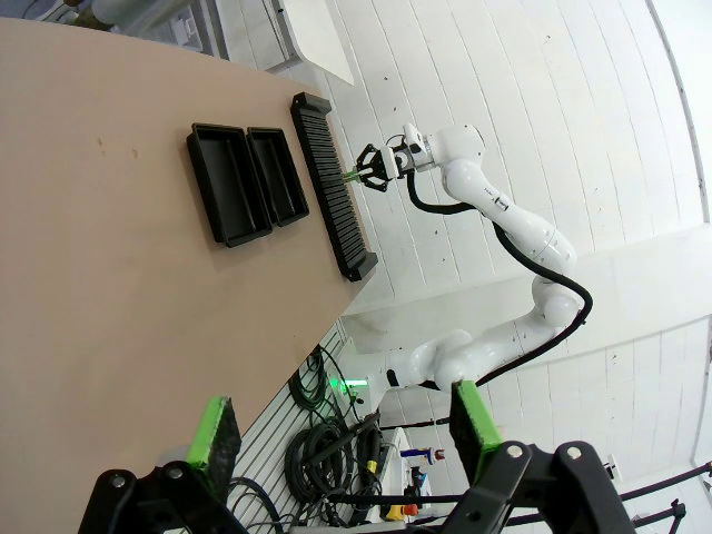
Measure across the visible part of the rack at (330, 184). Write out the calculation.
Real size ≈ 48.0 cm
Edge pixels: (305, 92), (362, 279)
Size in pixels = √((362 − 305)² + (279 − 92)²) = 195 px
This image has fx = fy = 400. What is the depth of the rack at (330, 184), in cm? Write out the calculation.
Depth = focal length × real size / size in pixels = 400 × 48.0 / 195 = 98.5 cm
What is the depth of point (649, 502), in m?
2.082
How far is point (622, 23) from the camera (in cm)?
149.2
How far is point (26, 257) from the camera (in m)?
0.281
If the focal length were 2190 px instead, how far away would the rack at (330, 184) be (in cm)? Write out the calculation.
Depth = focal length × real size / size in pixels = 2190 × 48.0 / 195 = 539.1 cm
